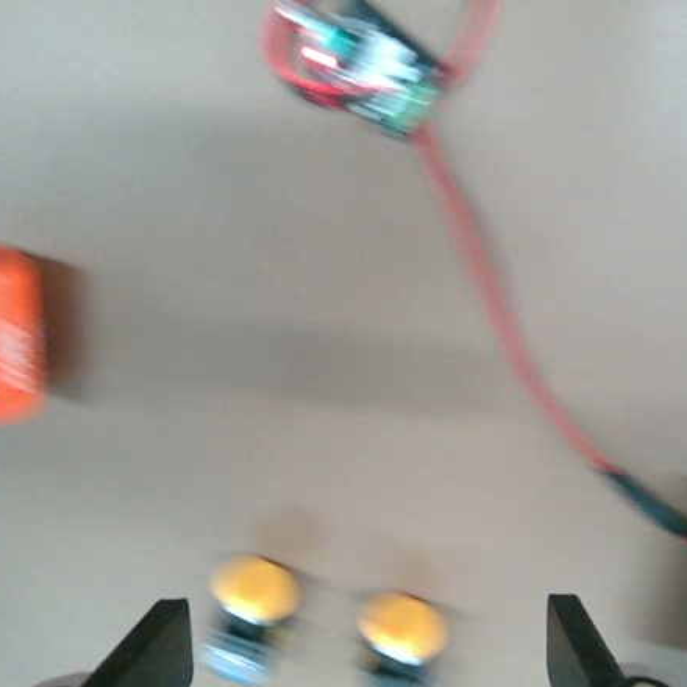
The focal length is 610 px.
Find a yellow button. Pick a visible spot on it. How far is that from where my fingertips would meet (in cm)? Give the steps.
Where the fingertips would meet: at (372, 610), depth: about 16.4 cm
Yellow button: at (403, 628), depth: about 34.4 cm
Forward = object depth - fingertip depth = 34.4 - 16.4 = 18.0 cm
Right of the fingertips: about 0.6 cm
Down from the fingertips: about 7.8 cm
Total distance = sqrt(forward^2 + right^2 + down^2) = sqrt(18.0^2 + 0.6^2 + 7.8^2) = 19.6 cm
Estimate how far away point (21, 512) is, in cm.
38.5
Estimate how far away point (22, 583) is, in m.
0.41
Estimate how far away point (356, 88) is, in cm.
24.2
